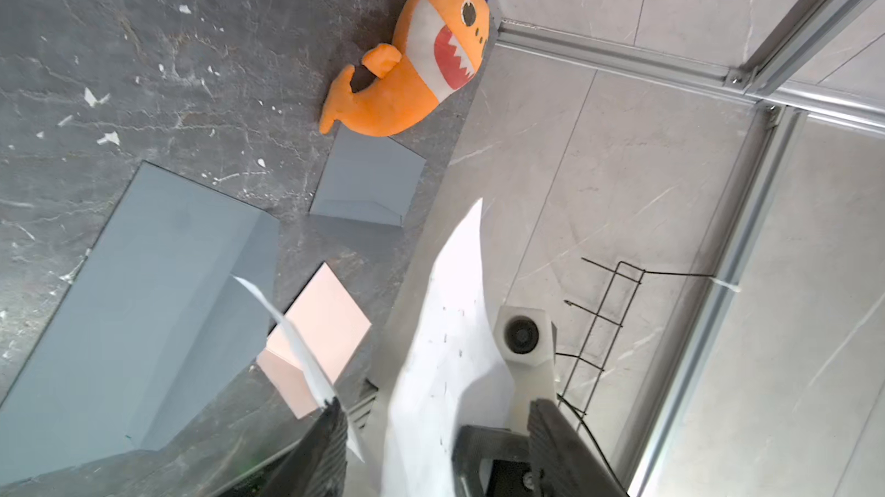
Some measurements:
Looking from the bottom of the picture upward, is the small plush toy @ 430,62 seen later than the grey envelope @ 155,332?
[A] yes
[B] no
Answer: [A] yes
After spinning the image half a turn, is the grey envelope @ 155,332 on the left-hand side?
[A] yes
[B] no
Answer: [B] no
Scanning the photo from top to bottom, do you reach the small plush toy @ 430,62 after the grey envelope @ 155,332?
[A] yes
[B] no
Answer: [B] no
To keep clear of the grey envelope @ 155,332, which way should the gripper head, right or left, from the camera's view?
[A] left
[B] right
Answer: [B] right
